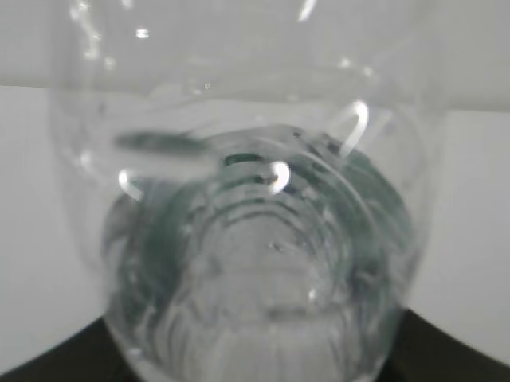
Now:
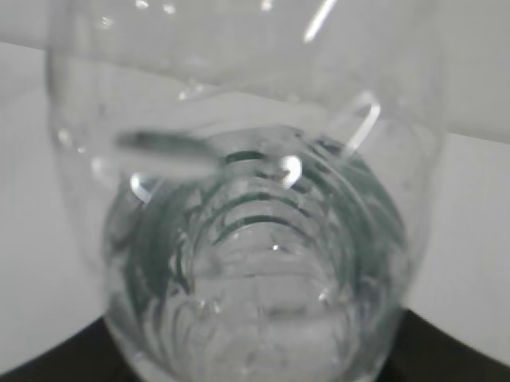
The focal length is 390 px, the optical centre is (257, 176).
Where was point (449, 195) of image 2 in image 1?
[468, 187]
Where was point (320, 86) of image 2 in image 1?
[296, 79]
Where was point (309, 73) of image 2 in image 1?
[281, 66]
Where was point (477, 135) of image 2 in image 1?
[485, 109]
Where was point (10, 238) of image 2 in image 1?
out of view
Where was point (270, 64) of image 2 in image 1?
[235, 63]
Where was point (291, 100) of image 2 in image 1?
[265, 100]
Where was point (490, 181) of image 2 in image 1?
out of view
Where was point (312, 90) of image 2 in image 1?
[288, 85]
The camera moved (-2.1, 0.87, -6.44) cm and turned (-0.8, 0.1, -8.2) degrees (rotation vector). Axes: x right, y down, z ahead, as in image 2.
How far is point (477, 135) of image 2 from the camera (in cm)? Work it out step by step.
Match in image 1: (485, 109)
Lens distortion: small
Without the rotation = (485, 109) rotated by (0.8, -0.1, 8.2) degrees = (492, 137)
Disparity in x = 492 - 477 = 15 px
Pixels from centre = 492 - 257 = 235 px
Depth = (focal length · move right - pixels from centre · move ahead) / disparity = (390 · (-2.1) - 235 · (-6.44)) / 15 = (-819 - (-1513.4)) / 15 = 694.4 / 15 = 46.3 cm
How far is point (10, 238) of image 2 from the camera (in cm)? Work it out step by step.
Match in image 1: out of view, so can't triangulate
Estimated depth ≈ 25.6 cm
